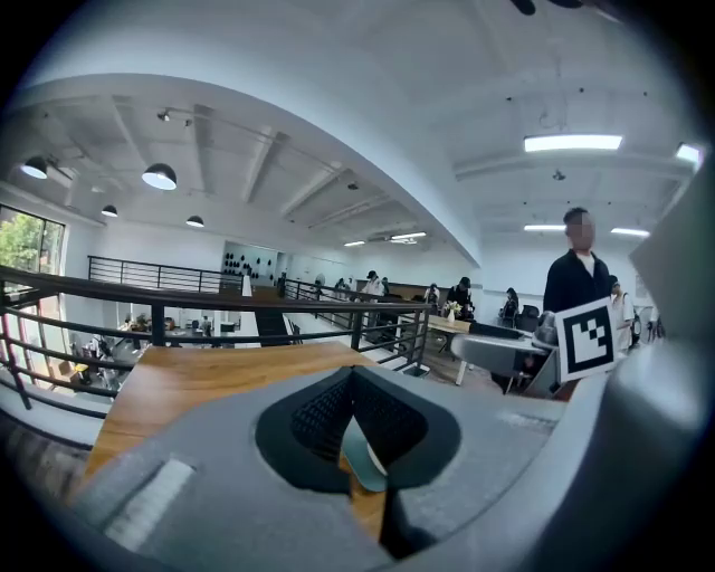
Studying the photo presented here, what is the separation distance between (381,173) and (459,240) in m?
2.26

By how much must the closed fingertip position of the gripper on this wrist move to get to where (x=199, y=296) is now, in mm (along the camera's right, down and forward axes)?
(-830, 14, 596)

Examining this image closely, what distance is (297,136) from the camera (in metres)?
1.03

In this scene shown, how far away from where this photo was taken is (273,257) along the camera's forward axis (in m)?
6.62

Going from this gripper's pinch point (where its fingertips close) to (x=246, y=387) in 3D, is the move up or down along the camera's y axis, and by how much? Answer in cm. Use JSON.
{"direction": "down", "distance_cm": 30.0}

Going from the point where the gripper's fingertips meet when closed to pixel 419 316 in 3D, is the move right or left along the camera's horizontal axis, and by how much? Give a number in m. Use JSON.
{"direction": "right", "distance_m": 0.910}

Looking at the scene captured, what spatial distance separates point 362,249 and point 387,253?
1.19m

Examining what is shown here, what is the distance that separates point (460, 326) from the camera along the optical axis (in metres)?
2.20

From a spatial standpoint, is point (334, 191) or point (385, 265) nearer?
point (334, 191)

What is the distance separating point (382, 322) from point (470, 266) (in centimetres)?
395.5

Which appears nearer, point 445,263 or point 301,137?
point 301,137

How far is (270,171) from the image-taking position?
12.357 ft

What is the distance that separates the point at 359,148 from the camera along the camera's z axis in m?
1.18

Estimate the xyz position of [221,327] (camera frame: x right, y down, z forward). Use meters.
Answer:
(-5.247, 1.740, 5.538)

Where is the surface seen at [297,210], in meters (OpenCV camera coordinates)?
(-2.175, -2.780, 5.936)

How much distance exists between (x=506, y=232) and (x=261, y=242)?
28.250ft

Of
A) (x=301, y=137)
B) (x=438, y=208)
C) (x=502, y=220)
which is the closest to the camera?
(x=301, y=137)

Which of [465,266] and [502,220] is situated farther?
[465,266]

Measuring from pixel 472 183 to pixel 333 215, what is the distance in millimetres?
4358

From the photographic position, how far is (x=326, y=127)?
3.183 ft

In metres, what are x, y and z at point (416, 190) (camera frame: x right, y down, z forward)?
(0.702, -1.078, 1.744)

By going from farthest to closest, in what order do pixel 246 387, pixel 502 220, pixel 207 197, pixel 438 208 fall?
pixel 207 197
pixel 502 220
pixel 438 208
pixel 246 387

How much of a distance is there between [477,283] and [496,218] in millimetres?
2020

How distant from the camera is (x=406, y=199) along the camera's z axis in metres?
1.78

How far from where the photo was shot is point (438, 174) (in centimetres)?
216.2

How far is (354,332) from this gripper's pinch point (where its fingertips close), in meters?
1.31

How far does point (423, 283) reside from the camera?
231.68 inches
